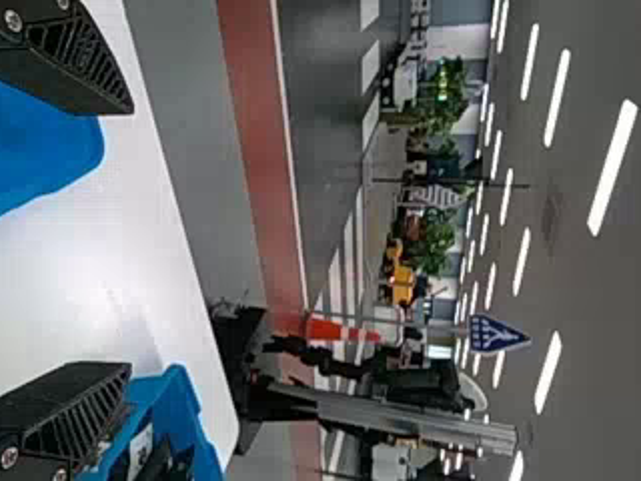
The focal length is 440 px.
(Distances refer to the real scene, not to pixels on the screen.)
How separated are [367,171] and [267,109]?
183.79 inches

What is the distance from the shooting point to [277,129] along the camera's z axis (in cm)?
334.7

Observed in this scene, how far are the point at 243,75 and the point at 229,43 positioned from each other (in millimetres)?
237

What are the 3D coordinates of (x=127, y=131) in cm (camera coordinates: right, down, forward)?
(-24.8, -14.0, 53.8)

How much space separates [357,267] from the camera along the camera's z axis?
7.284 meters

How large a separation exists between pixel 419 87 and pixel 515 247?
4058mm

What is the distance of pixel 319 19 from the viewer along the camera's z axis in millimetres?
4171

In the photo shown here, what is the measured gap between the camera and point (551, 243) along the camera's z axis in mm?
5852

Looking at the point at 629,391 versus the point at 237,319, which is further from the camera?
the point at 629,391

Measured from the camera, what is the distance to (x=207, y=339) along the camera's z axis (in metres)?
0.786

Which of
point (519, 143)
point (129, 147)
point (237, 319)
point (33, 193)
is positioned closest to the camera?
point (33, 193)

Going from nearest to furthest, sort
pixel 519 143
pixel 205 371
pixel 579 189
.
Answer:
pixel 205 371, pixel 579 189, pixel 519 143

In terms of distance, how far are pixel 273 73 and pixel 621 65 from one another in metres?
3.223

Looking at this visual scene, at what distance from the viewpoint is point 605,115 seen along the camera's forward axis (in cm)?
434.8

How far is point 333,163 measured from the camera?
5165 mm

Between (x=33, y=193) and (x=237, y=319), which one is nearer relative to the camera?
(x=33, y=193)

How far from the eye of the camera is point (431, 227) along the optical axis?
39.476 feet

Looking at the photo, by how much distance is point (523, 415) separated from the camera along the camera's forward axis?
650.5cm

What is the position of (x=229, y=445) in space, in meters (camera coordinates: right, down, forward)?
(-0.195, 0.439, 0.911)

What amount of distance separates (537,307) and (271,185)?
186.55 inches

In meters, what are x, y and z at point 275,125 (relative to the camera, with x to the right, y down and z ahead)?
(-0.347, -0.877, 3.281)

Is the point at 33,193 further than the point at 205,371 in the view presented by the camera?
No

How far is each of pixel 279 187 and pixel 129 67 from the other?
9.632ft
